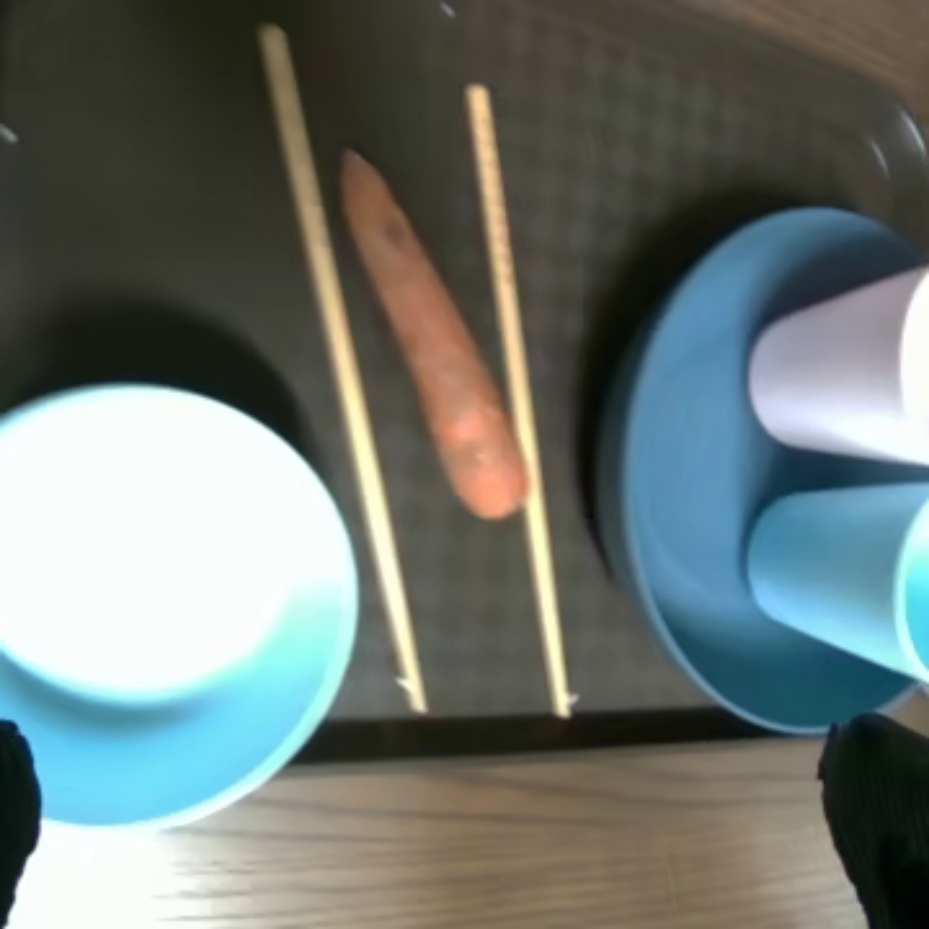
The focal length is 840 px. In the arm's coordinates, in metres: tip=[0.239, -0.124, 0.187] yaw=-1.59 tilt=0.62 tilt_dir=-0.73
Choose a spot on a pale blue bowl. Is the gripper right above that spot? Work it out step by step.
Pale blue bowl: pixel (145, 762)
Where the gripper would land: (177, 574)
Offset right in the image ≈ -0.011 m
Offset up in the image ≈ -0.052 m
Image right, in the arm's axes = (cos(yaw), sin(yaw)) = (cos(-1.59), sin(-1.59)) = (-0.019, -1.000)
Image up, in the arm's axes = (-sin(yaw), cos(yaw)) = (1.000, -0.019)
Move = offset right × image right + offset up × image up = -0.011 × (-0.019, -1.000) + (-0.052) × (1.000, -0.019) = (-0.052, 0.012) m
New position = tip + move = (0.239, -0.124) + (-0.052, 0.012) = (0.187, -0.112) m
Length of the move = √((-0.052)² + 0.012²) = 0.053 m
Lined up (within 0.02 m)? 0.053 ≥ 0.02, so no
